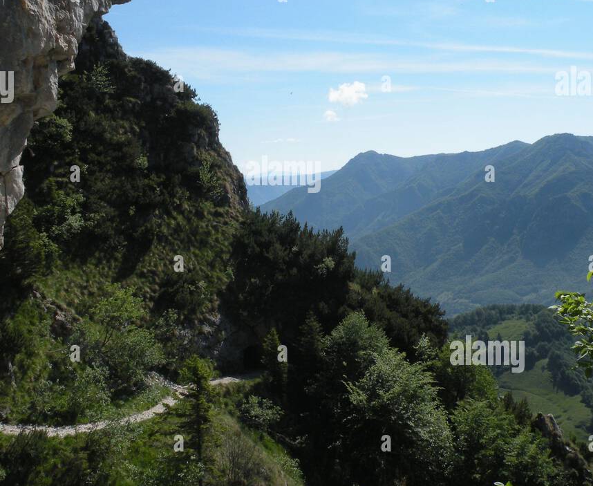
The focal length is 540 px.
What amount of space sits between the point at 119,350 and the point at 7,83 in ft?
58.5

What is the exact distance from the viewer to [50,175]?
3800 centimetres

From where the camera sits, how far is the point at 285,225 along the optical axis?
45.7 m

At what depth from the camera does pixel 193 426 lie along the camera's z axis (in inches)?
994

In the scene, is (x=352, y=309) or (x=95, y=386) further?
(x=352, y=309)

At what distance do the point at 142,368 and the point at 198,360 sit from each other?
7011mm

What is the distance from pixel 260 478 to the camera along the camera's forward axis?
26.9 meters

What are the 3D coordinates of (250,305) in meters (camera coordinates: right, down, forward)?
(-3.46, 4.61, 41.08)

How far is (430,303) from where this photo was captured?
46.8 m

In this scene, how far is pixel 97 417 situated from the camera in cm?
2739

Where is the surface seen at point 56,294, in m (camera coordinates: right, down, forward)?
(-14.55, 3.11, 32.87)

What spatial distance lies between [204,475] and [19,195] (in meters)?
14.6

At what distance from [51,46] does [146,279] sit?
2302 centimetres

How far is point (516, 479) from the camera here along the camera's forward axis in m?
30.9

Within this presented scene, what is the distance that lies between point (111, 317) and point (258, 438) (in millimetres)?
11055

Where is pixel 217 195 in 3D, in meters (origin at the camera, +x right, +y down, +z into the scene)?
(-6.86, -4.15, 46.70)

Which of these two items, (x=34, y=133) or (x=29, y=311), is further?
(x=34, y=133)

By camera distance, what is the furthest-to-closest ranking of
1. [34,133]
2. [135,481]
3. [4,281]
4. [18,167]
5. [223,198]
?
[223,198] → [34,133] → [4,281] → [135,481] → [18,167]

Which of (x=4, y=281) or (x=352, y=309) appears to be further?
(x=352, y=309)

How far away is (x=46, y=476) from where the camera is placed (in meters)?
24.0

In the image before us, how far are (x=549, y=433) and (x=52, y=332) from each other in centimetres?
3241

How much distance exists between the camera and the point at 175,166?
149 feet

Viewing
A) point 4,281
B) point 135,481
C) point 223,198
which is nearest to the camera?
point 135,481
